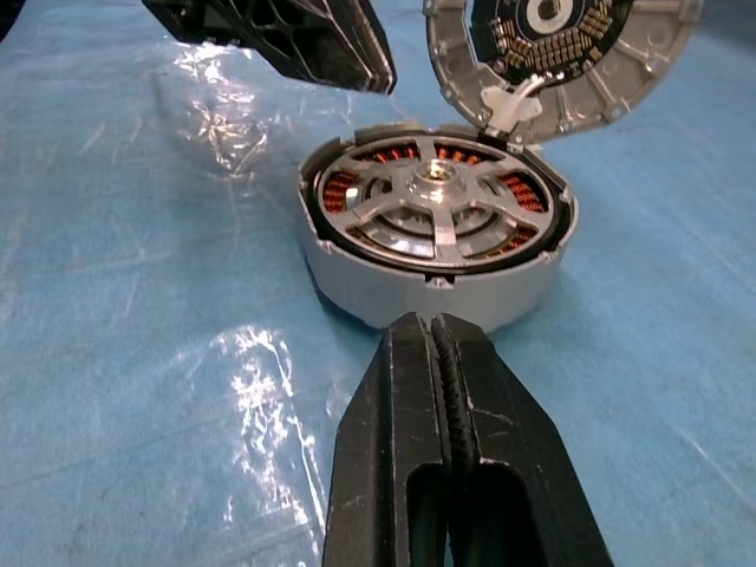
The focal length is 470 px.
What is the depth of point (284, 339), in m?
0.154
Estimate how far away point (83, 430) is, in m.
0.128
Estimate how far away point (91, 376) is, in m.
0.141
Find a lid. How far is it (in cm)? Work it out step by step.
Location: (539, 71)
Opposite edges: (435, 72), (666, 72)
Apparent size = 666 − 435 = 231 px
Real size ≈ 8.2 cm
Distance from the camera = focal length × real size / apparent size = 470 × 8.2 / 231 = 16.7 cm
